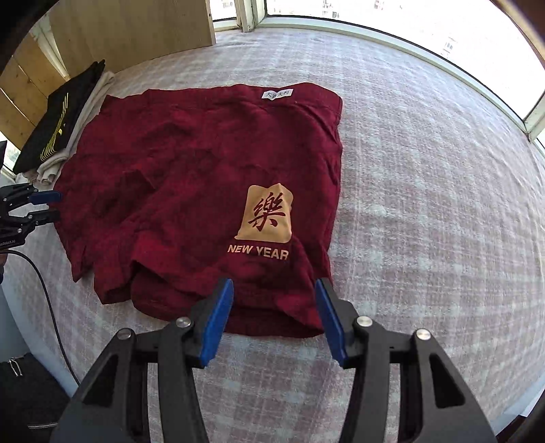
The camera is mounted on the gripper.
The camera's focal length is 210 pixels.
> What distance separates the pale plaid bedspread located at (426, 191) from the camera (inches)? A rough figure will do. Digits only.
6
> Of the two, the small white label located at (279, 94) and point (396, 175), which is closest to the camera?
point (396, 175)
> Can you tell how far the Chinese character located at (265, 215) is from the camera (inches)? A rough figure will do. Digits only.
6
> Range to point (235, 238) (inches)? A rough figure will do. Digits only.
5
